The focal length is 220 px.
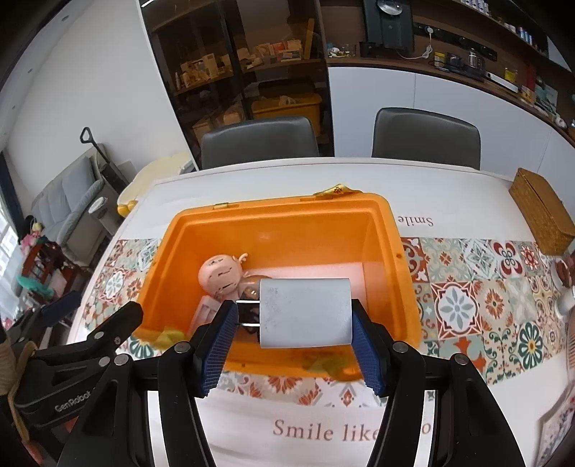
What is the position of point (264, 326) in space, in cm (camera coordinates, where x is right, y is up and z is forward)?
(-1.3, -3.9, 10.5)

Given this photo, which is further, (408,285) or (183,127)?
(183,127)

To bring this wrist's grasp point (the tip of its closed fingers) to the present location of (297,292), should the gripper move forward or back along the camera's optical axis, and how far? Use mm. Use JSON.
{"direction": "back", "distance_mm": 20}

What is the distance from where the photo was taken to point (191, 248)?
1.007 ft

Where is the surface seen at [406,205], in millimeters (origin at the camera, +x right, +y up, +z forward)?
(254, 93, 435)

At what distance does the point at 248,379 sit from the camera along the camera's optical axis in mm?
275

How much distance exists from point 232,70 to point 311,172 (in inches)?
30.34

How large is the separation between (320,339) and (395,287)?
11.8cm

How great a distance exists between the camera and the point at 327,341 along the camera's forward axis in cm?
10.3

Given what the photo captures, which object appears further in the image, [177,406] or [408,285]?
[408,285]

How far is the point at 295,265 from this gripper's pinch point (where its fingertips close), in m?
0.230

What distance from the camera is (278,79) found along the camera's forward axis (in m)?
1.151

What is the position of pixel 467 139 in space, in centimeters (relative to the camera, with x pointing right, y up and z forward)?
(54.3, 33.5, 45.9)

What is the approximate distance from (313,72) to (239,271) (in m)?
1.483

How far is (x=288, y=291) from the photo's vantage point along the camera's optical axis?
0.110 m

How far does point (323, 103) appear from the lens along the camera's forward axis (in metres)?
1.007

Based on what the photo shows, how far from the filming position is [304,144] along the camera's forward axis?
58.8 centimetres

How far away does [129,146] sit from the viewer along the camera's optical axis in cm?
141.2

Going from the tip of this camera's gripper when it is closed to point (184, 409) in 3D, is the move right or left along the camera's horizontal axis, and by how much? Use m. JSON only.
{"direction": "left", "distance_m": 0.033}

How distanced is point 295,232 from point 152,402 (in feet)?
1.224

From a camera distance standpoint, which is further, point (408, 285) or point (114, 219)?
point (114, 219)

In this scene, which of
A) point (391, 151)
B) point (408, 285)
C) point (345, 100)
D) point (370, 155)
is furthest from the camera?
point (370, 155)

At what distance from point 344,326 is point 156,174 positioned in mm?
1689

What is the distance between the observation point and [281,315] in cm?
10.7

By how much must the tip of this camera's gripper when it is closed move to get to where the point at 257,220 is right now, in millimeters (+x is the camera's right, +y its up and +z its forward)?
(-45, 72, 155)

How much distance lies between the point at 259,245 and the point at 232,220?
6.0cm

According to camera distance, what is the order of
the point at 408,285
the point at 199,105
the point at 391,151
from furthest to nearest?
1. the point at 199,105
2. the point at 391,151
3. the point at 408,285
